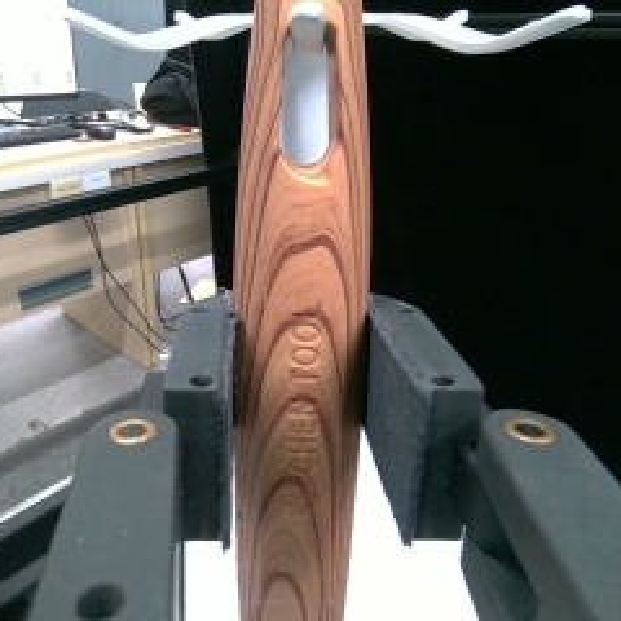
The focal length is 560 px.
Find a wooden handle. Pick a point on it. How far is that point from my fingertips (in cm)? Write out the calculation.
Where the fingertips would meet: at (288, 348), depth ≈ 11.4 cm
Wooden handle: at (304, 203), depth ≈ 9.5 cm
Forward = object depth − fingertip depth = 9.5 − 11.4 = -1.9 cm
Right of the fingertips ≈ 0.1 cm
Down from the fingertips ≈ -2.6 cm
Total distance = √(forward² + right² + down²) = √((-1.9)² + 0.1² + (-2.6)²) = 3.2 cm
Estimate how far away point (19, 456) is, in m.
1.487
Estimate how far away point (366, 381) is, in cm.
10.4
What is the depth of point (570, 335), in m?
1.015
